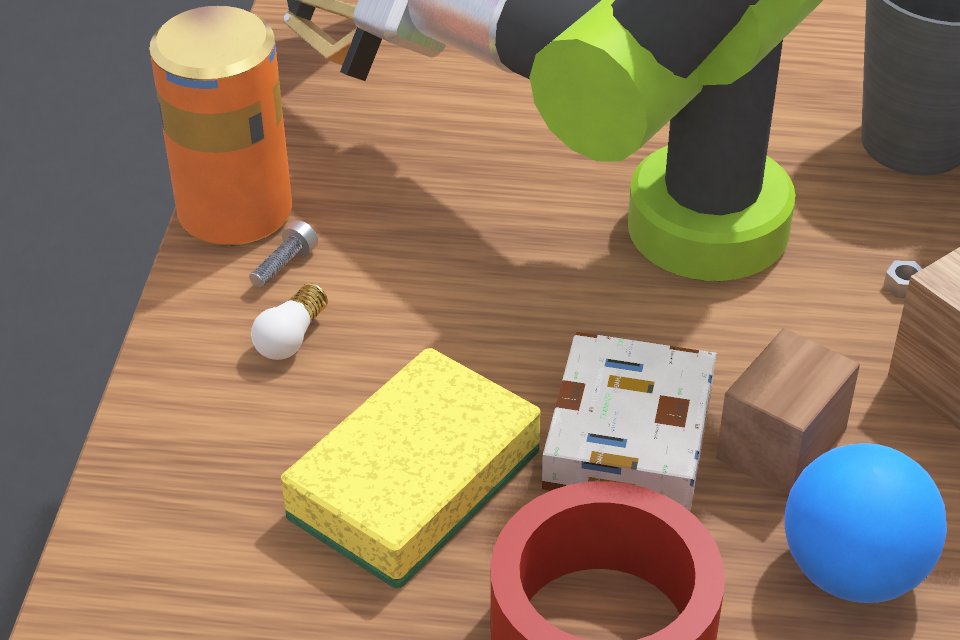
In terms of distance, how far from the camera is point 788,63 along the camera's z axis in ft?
3.568

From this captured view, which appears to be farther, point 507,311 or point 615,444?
point 507,311

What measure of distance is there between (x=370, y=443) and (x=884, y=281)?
0.311 metres

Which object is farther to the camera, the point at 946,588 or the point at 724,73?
the point at 724,73

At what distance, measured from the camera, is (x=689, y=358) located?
0.857 metres

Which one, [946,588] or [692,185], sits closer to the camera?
[946,588]

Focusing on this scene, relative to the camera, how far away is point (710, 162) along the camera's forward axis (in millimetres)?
901

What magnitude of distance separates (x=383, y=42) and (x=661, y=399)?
380mm

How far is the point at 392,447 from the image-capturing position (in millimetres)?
808

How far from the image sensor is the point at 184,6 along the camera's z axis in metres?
2.453

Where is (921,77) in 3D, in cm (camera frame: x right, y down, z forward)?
(24.7, -13.6, 94.9)

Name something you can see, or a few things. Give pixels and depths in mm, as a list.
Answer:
- block (786, 410): 801 mm
- bulb (287, 323): 879 mm

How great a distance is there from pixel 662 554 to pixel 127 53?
5.794ft

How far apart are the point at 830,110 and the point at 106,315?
1146mm

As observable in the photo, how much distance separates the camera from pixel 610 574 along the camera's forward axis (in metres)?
0.792

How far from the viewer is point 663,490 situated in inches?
31.89

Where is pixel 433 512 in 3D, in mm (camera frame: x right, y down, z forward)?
(-21, 89, 781)

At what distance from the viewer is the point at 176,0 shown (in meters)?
2.464
